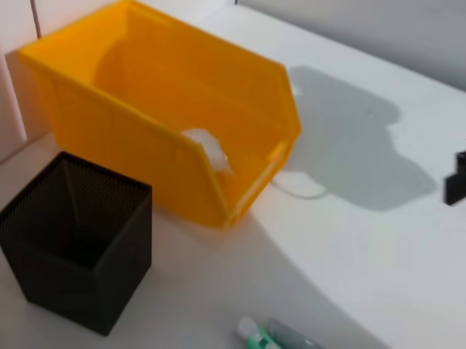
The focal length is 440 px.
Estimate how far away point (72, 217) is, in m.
0.358
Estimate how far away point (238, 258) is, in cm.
40.3
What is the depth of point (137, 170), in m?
0.401
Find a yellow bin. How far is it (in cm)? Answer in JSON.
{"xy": [182, 109], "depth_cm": 49.4}
